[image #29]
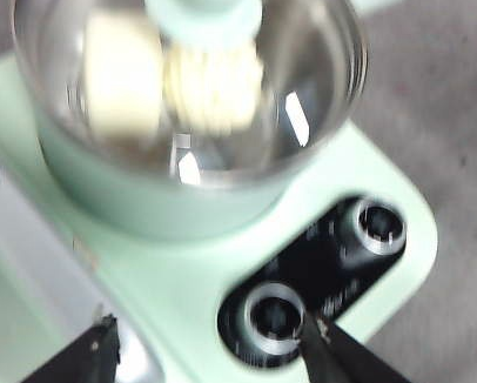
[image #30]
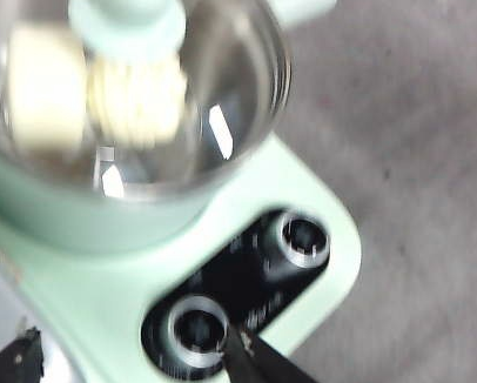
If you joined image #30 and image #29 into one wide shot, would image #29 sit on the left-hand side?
yes
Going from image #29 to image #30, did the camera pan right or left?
right
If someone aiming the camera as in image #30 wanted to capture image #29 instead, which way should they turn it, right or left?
left
